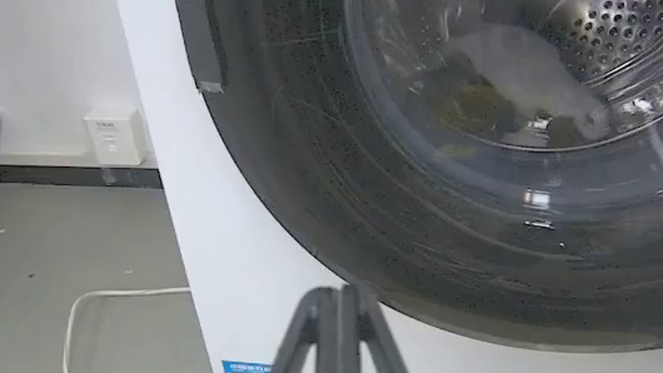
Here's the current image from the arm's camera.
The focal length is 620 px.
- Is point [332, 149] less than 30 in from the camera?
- yes
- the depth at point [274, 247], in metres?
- 0.506 m
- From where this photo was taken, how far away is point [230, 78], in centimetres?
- 40.1 cm
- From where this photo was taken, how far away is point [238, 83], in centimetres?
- 40.4 cm
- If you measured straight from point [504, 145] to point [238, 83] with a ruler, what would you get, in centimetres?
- 20.0 cm
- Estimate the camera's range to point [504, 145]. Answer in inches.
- 18.1 in
